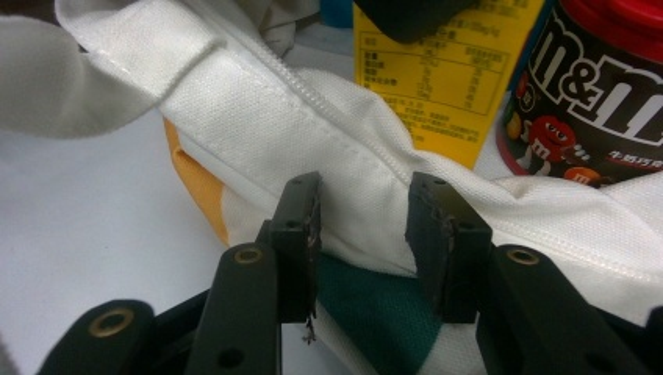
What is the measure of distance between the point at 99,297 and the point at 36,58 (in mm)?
85

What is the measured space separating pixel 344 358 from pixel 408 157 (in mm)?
63

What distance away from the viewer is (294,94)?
0.316 ft

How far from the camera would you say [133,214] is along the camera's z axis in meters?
0.14

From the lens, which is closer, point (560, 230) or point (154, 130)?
point (560, 230)

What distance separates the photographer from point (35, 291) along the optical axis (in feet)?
0.39

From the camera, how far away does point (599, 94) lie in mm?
91

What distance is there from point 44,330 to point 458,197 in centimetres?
13.5

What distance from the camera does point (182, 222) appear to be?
5.18 inches

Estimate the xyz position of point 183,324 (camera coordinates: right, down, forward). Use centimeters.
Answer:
(-2.6, 2.5, 6.1)

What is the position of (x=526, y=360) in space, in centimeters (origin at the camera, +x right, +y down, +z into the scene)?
(2.7, 2.4, 4.7)

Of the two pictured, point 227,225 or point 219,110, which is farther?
point 227,225

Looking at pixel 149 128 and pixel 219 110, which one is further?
pixel 149 128

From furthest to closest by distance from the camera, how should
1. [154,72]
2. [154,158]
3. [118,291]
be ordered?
[154,158]
[118,291]
[154,72]

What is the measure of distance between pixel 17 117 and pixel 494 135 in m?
0.15

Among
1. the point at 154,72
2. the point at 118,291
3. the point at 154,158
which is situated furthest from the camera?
the point at 154,158

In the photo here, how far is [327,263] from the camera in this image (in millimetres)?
108

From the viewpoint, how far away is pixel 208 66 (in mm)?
94

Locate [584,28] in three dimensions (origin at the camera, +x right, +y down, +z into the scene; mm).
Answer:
(66, -41, 87)

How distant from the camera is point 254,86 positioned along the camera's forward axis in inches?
3.67

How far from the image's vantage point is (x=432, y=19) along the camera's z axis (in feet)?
0.26

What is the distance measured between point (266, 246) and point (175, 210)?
3.33 inches

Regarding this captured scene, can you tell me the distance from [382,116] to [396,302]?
0.06 m
